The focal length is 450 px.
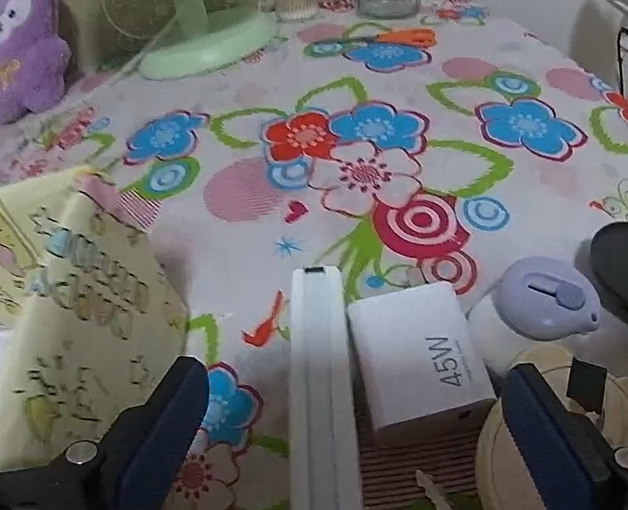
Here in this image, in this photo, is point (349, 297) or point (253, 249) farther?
point (253, 249)

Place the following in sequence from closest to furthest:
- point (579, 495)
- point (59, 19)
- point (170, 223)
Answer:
point (579, 495), point (170, 223), point (59, 19)

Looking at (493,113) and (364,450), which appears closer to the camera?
(364,450)

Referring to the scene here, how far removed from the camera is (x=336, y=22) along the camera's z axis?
18.99 inches

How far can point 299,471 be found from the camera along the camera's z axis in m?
0.121

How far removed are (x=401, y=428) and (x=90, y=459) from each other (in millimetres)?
111

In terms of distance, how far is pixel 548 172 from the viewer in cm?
25.2

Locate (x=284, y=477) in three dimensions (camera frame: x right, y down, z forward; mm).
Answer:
(-13, 88, 161)

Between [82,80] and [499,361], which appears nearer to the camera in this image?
[499,361]

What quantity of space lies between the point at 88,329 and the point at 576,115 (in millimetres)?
346

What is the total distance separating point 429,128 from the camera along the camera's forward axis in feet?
0.982

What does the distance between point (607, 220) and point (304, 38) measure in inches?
14.65

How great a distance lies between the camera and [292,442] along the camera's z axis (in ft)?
0.424

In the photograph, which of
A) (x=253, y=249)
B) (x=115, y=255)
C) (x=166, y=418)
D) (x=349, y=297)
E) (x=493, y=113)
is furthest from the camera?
(x=493, y=113)

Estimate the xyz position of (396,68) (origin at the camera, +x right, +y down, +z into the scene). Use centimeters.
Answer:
(7.3, -16.9, 37.2)

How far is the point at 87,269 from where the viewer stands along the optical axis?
13.1cm

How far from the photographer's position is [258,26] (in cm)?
46.5

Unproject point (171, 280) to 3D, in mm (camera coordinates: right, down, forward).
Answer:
(-80, 15, 240)

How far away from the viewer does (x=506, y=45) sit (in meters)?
0.389

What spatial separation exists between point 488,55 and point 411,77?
3.73 inches

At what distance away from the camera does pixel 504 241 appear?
0.727 feet

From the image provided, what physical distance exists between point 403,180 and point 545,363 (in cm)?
15.1

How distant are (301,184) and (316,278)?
4.71 inches
